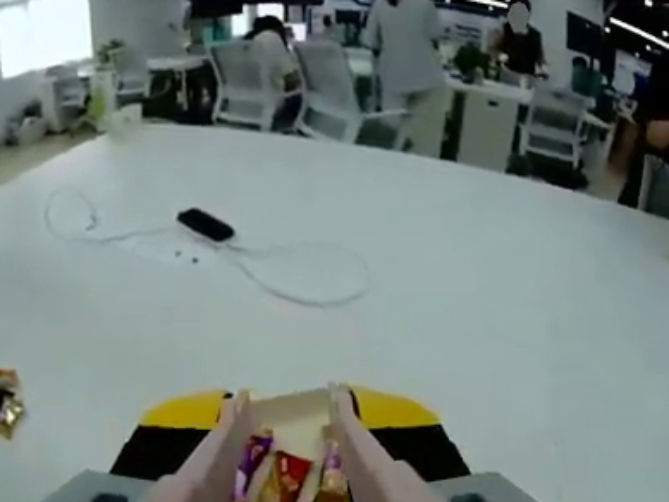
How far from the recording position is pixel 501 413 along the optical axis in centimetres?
31.5

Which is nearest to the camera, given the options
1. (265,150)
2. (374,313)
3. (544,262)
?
(374,313)

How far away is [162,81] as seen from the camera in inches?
123.79

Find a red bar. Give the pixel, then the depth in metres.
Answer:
(282, 483), 0.233 metres

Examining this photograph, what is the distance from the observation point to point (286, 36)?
191.0cm

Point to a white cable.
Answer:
(281, 287)

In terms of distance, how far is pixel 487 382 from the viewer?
34.8 cm

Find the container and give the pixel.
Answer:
[288, 411]

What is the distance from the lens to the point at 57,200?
598mm

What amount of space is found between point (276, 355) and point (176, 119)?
11.939 ft

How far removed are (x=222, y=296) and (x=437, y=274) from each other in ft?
0.95

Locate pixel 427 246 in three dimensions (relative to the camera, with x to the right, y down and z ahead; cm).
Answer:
(14.5, -0.5, 55.6)

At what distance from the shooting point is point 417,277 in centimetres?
49.1

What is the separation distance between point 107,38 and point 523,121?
18.043 feet

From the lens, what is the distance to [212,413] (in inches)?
3.43

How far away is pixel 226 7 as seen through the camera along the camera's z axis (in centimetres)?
312.5

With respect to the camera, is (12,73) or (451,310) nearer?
(451,310)

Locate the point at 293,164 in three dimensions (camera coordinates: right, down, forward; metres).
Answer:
(-0.091, -0.195, 0.798)

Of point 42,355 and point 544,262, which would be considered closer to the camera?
point 42,355

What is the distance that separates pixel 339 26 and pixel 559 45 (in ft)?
10.76
